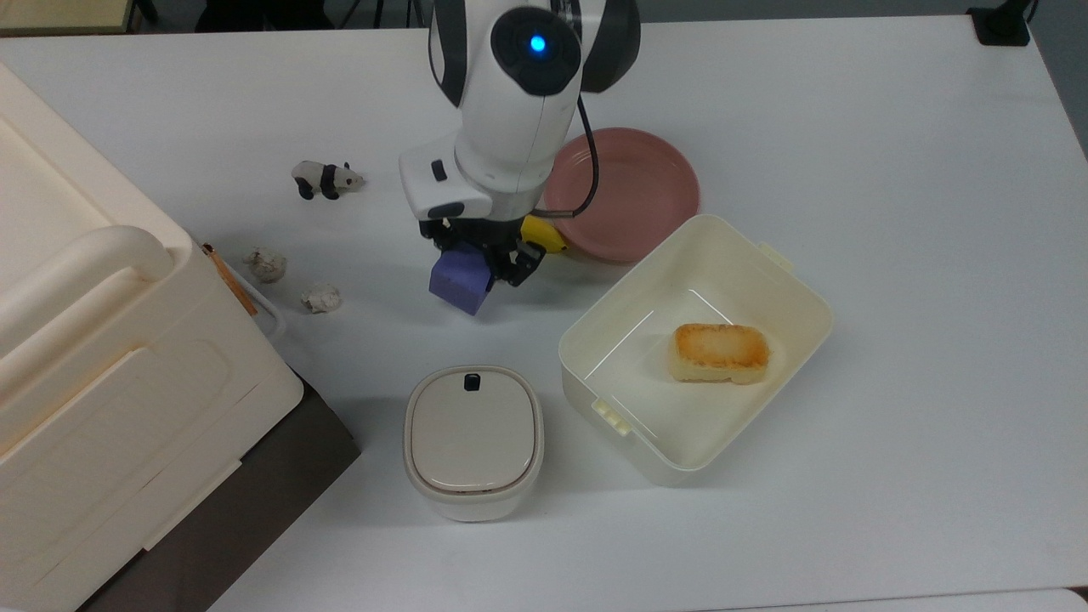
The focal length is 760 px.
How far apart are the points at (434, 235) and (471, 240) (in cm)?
9.9
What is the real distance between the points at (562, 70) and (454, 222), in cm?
22.5
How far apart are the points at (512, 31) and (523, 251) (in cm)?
26.5
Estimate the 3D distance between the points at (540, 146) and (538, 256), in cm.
19.8
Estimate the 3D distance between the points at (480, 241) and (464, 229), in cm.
2.0
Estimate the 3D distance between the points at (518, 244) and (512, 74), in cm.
25.1
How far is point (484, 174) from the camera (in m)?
0.626
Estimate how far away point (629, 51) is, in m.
0.644
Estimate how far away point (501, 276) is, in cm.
82.0
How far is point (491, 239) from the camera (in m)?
0.719
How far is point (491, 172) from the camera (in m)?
0.621
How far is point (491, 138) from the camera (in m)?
0.581
